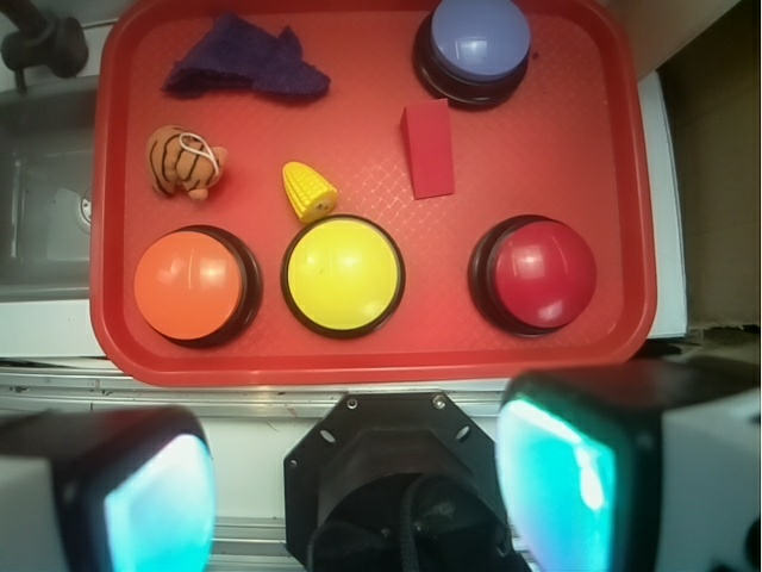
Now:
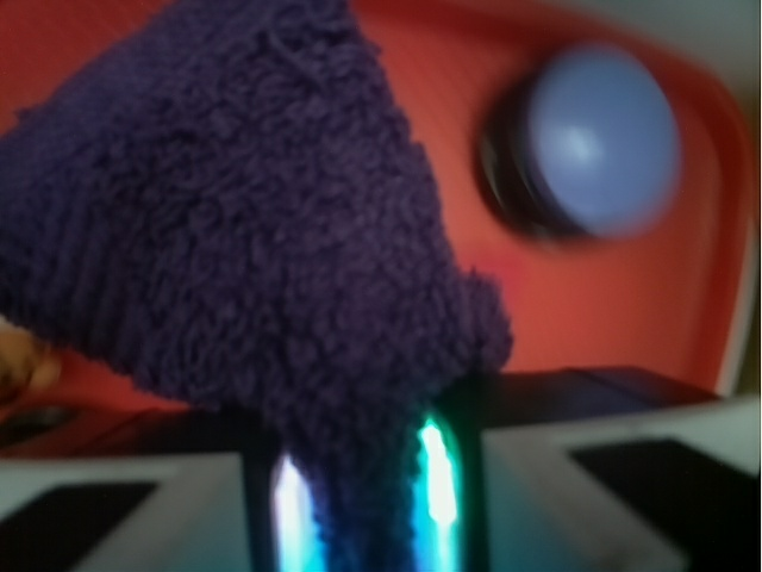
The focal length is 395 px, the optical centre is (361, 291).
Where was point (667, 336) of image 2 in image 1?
[591, 155]
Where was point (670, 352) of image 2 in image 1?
[599, 166]
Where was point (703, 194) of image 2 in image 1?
[590, 63]
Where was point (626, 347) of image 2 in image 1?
[559, 163]
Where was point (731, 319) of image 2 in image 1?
[637, 134]
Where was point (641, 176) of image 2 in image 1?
[510, 41]
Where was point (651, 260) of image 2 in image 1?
[560, 106]
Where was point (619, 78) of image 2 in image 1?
out of view
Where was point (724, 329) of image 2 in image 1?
[634, 141]
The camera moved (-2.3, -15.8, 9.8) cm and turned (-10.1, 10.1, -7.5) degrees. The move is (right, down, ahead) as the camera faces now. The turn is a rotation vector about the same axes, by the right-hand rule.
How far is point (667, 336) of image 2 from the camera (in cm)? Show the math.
Match in image 1: (591, 155)
Lens distortion: too large to triangulate
Depth by eye: about 19.7 cm
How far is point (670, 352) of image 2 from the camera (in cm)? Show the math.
Match in image 1: (599, 166)
Lens distortion: too large to triangulate
Depth by eye: about 19.9 cm
